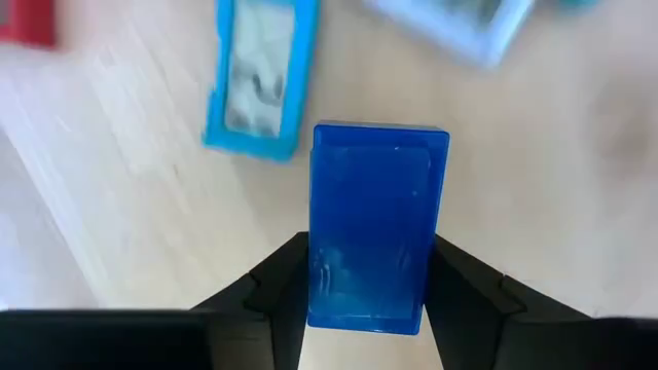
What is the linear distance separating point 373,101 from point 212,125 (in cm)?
7.0

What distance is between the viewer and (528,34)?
0.424ft

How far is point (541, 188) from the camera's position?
0.467ft

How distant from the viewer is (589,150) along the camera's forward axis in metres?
0.14

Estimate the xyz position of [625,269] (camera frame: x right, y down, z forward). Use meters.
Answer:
(0.132, 0.036, 0.148)

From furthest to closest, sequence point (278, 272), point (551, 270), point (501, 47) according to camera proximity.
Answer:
point (551, 270) > point (501, 47) > point (278, 272)

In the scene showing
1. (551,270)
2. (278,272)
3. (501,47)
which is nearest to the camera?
(278,272)

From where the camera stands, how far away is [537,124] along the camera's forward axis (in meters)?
0.14

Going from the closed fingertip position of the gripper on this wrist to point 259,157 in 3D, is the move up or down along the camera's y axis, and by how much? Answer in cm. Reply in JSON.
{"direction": "up", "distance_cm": 3.3}

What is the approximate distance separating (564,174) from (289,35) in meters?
0.13

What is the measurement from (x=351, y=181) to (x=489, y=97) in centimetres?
8.7

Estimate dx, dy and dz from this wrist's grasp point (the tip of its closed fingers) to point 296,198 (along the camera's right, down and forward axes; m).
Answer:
(-0.026, -0.014, 0.041)

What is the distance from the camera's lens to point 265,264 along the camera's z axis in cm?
8.0

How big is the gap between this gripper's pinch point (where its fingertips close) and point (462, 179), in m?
0.06

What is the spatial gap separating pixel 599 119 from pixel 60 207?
0.802 feet

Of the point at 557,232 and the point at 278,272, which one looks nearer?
the point at 278,272

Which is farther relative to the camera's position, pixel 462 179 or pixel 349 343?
pixel 349 343

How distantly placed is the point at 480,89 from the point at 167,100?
0.13m

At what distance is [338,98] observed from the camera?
14.0 centimetres

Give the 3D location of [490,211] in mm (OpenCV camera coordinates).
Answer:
(70, 10, 146)

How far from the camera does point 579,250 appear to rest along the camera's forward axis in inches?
5.79

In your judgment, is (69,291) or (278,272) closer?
(278,272)

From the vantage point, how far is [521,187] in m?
0.14

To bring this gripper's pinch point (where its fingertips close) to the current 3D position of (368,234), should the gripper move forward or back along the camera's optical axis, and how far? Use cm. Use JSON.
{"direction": "back", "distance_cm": 2.3}

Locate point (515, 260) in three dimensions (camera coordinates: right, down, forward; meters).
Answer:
(0.083, 0.033, 0.150)

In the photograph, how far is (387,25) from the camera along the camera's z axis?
0.13 m
